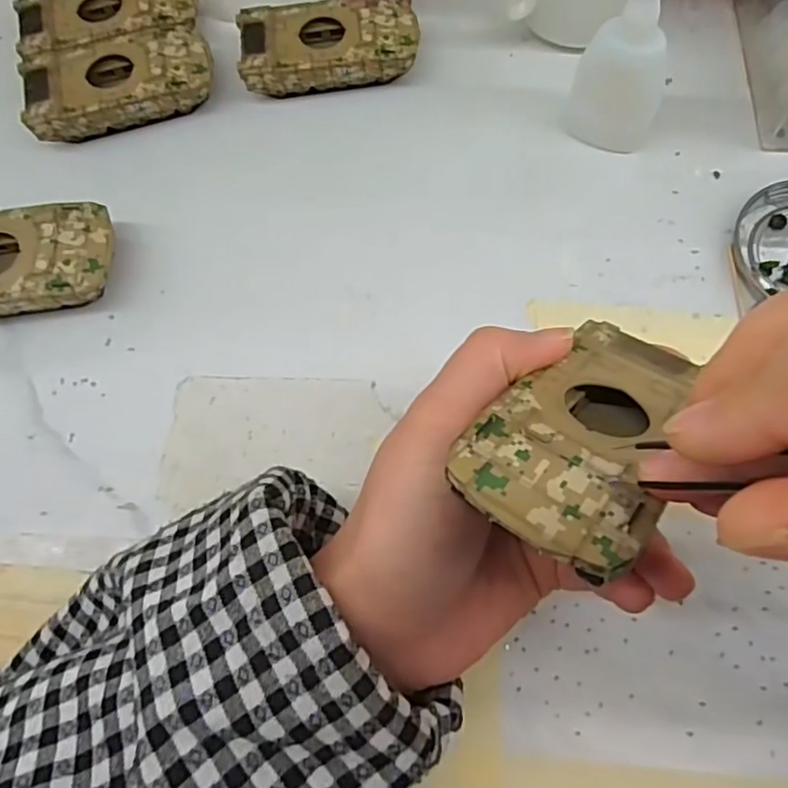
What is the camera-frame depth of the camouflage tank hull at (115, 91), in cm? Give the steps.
Edge pixels: (23, 105), (213, 64)
Real size parallel to the image plane ~ 10.7 cm
Size in the image = sqrt((213 - 23)**2 + (105 - 64)**2) = 194 px
Focal length ~ 630 px
Distance = focal length * real size / size in the image = 630 * 10.7 / 194 = 34.7 cm
